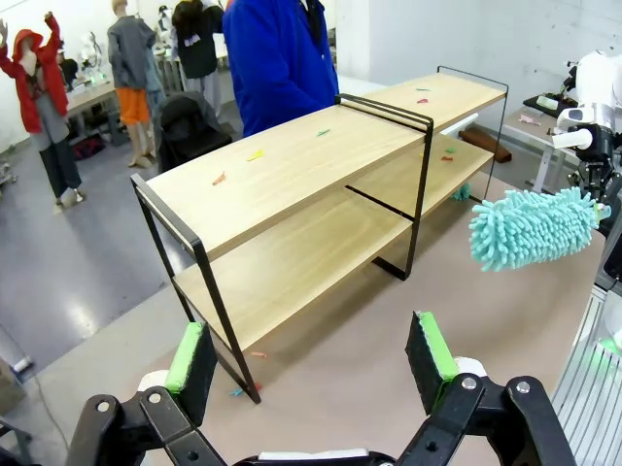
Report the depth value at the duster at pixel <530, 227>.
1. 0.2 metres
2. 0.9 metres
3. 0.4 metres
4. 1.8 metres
3. 0.4 metres
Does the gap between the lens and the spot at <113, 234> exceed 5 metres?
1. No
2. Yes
1. No
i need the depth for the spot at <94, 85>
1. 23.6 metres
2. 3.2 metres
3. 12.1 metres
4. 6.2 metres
2. 3.2 metres
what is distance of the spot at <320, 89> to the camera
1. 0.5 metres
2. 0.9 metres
2. 0.9 metres
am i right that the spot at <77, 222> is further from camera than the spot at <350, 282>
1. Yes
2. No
1. Yes
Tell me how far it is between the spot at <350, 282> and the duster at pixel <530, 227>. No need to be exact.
0.4 metres.
